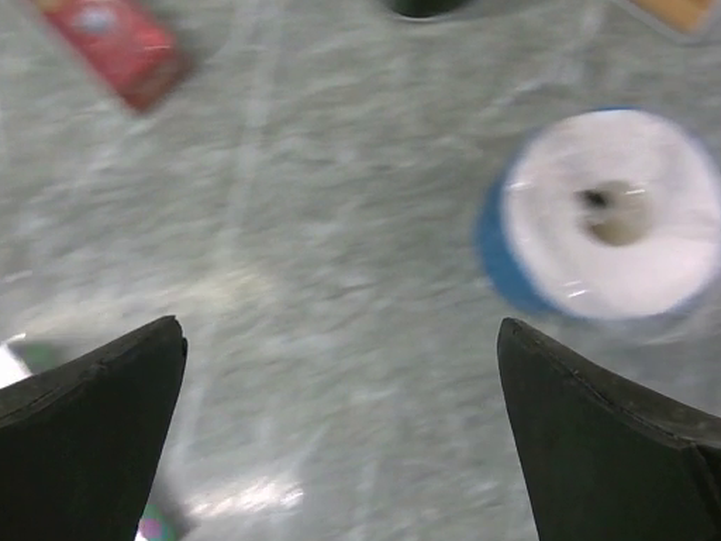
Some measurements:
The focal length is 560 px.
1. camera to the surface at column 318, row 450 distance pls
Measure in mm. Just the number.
368
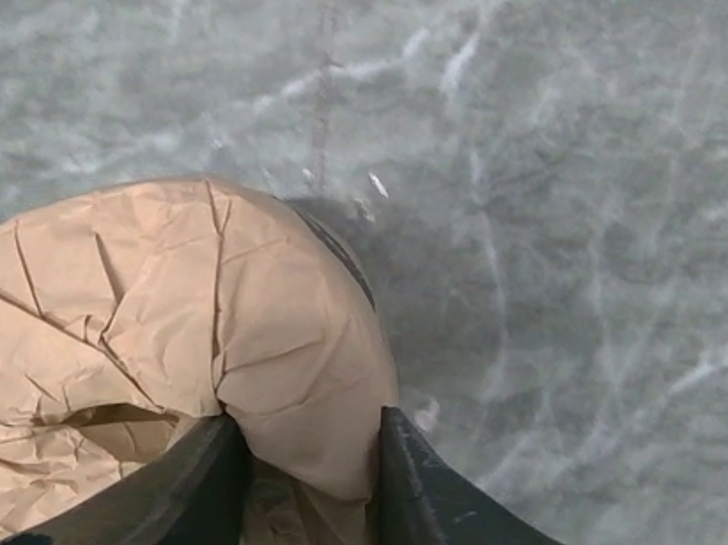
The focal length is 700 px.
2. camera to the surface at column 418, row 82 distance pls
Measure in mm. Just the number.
235
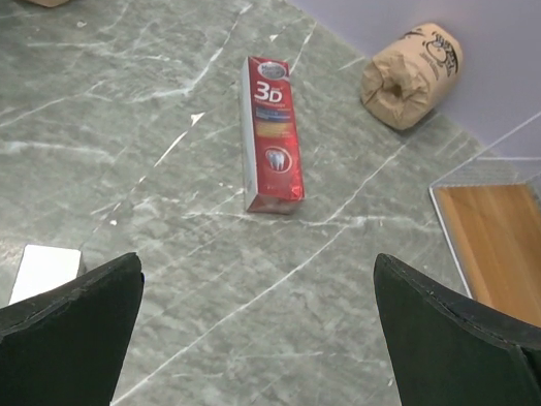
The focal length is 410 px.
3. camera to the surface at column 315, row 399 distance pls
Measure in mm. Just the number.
389
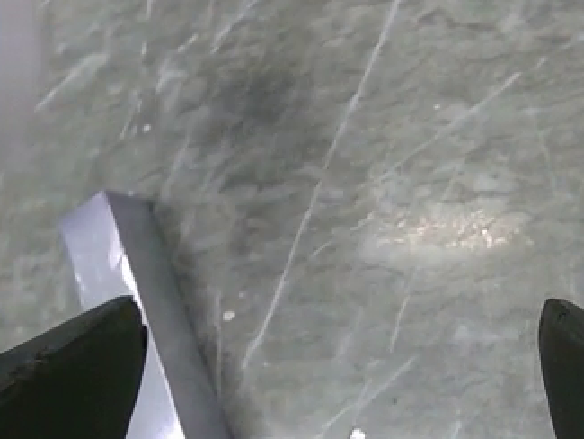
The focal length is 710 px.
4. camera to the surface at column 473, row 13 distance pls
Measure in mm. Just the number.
374
